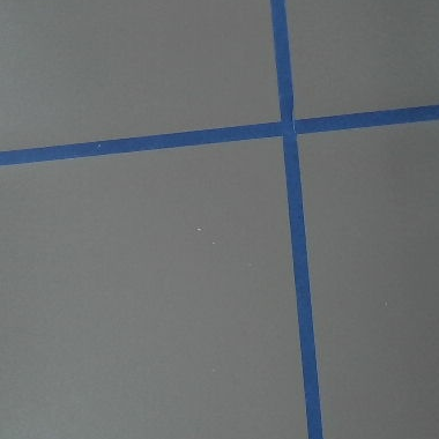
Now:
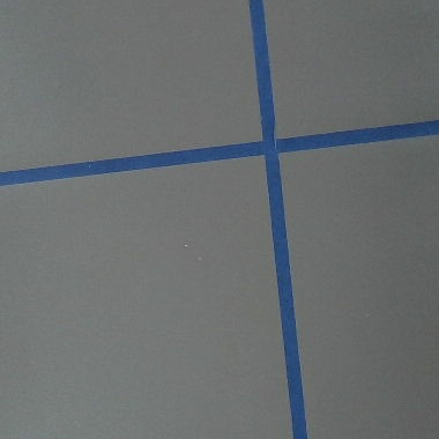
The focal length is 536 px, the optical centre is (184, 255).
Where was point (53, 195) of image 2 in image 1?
[61, 176]
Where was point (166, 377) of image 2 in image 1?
[177, 366]
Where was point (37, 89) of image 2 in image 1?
[46, 65]
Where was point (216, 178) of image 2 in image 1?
[231, 160]
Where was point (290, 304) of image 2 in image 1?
[306, 292]
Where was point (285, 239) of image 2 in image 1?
[303, 224]
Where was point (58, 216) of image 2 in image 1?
[66, 198]
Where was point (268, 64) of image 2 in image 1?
[287, 41]
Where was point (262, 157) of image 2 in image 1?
[280, 138]
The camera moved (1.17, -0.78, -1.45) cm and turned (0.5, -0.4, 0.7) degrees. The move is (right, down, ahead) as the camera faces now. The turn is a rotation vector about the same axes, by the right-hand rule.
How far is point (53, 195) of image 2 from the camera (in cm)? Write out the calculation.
In image 1: (61, 176)
Lens distortion: small
Without the rotation = (61, 176) rotated by (-0.5, 0.4, -0.7) degrees = (64, 182)
Disparity in y = 182 - 195 = -13 px
Pixels from centre = 182 - 255 = -73 px
Depth = (focal length * move down - pixels from centre * move ahead) / disparity = (536 * (-0.78) - (-73) * (-1.45)) / (-13) = (-418.08 - 105.85) / (-13) = -523.93 / (-13) = 40.3 cm
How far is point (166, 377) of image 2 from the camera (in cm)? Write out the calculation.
In image 1: (177, 366)
Lens distortion: small
Without the rotation = (177, 366) rotated by (-0.5, 0.4, -0.7) degrees = (182, 371)
Disparity in x = 182 - 166 = 16 px
Pixels from centre = 182 - 184 = -2 px
Depth = (focal length * move right - pixels from centre * move ahead) / disparity = (536 * 1.17 - (-2) * (-1.45)) / 16 = (627.12 - 2.9) / 16 = 624.22 / 16 = 39.0 cm
